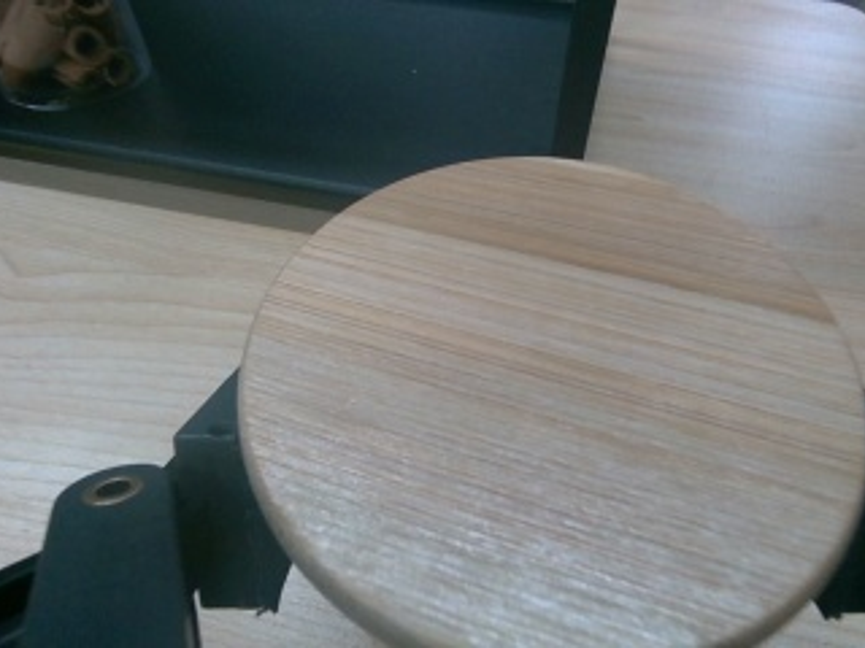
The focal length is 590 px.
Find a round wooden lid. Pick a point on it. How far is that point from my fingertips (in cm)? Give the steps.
Where the fingertips would meet: at (516, 359), depth ≈ 11.2 cm
Round wooden lid: at (555, 414), depth ≈ 7.0 cm
Forward = object depth - fingertip depth = 7.0 - 11.2 = -4.2 cm
Right of the fingertips ≈ 0.1 cm
Down from the fingertips ≈ 0.4 cm
Straight-line distance = √(forward² + right² + down²) = √((-4.2)² + 0.1² + 0.4²) = 4.2 cm
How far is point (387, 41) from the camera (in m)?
0.298
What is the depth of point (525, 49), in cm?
29.6
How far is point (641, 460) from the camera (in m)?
0.066
